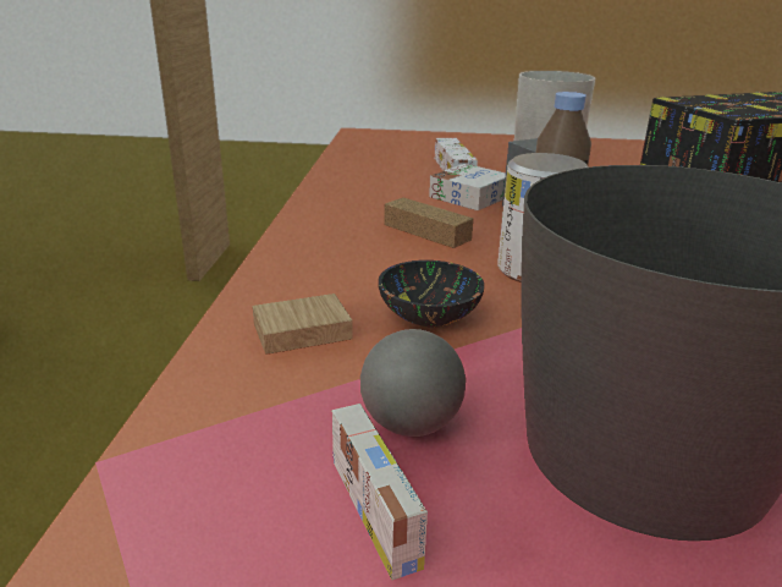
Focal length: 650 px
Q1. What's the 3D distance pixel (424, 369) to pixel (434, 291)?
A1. 0.20 m

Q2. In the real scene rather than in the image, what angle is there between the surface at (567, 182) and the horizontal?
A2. 87°

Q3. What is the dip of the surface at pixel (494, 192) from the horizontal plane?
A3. 90°

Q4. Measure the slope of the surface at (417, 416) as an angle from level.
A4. 87°

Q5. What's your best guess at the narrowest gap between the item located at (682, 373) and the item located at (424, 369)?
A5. 0.04 m

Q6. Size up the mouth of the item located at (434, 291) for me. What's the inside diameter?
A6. 0.08 m

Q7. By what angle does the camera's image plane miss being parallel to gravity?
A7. 27°

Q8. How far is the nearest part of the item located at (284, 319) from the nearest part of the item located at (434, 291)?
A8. 0.03 m

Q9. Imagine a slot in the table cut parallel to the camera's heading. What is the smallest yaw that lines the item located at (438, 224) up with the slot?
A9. 49°

